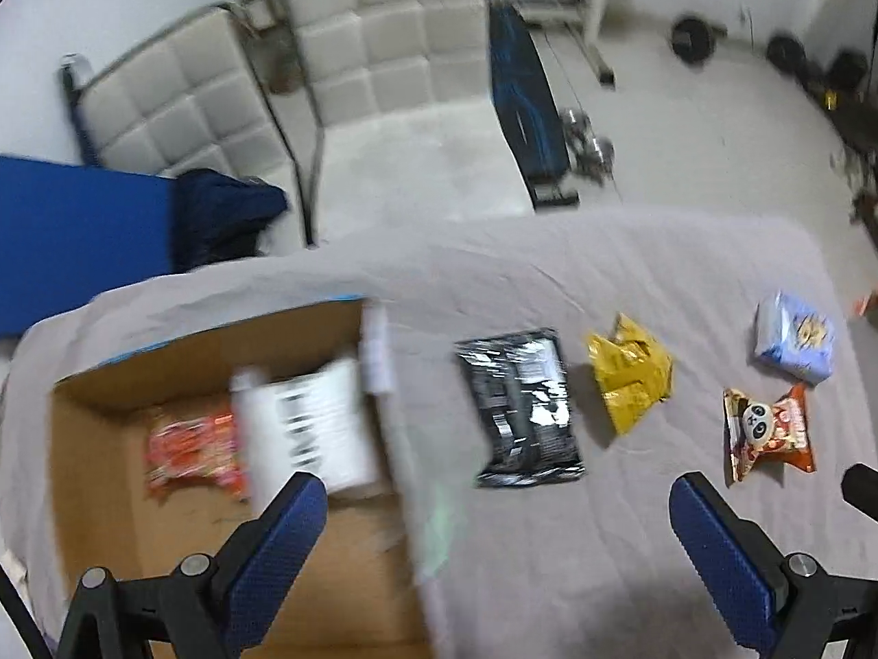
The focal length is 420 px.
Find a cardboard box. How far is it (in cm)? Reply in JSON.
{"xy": [346, 643], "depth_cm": 26.8}
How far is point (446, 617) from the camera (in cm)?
28.4
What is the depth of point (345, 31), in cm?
60.4
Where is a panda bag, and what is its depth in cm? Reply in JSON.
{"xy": [765, 432], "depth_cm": 30.7}
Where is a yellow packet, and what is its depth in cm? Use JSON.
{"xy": [632, 364], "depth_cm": 31.4}
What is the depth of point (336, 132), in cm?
80.0
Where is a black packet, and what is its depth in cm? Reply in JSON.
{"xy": [514, 373], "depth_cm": 34.0}
